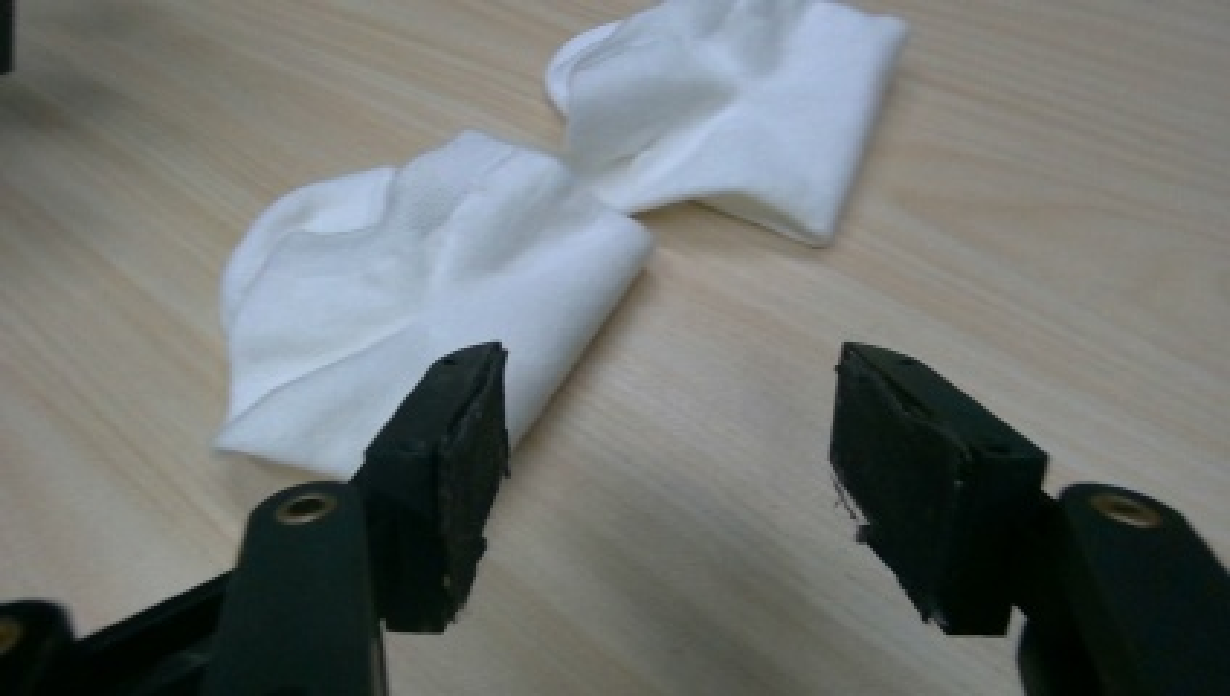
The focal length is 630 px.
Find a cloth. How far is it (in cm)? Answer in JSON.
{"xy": [715, 94], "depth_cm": 16.7}
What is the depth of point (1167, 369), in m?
0.139
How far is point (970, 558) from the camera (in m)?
0.068
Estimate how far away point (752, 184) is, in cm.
15.4
